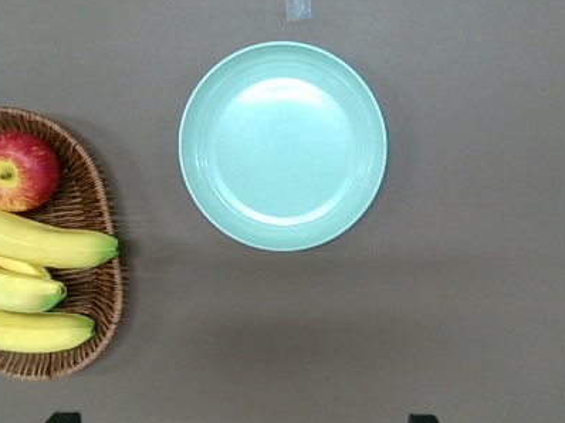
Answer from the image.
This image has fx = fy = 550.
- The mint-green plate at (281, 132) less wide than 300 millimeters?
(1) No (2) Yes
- 2
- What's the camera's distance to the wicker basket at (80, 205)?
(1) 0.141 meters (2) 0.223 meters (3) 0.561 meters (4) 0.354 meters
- 3
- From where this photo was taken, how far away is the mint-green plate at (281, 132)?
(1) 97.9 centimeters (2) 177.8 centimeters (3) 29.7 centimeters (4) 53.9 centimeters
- 4
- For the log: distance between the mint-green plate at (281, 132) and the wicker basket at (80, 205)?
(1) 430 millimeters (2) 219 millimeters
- 2
